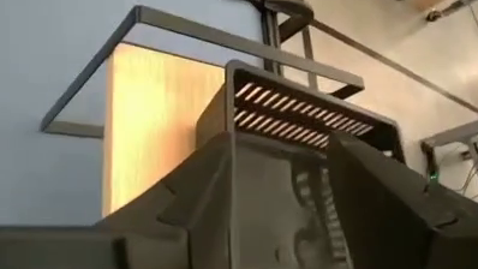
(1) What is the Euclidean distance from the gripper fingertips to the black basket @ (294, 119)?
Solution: 5.7 in away.
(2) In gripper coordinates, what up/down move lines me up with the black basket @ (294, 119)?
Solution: Go 2.2 in down.
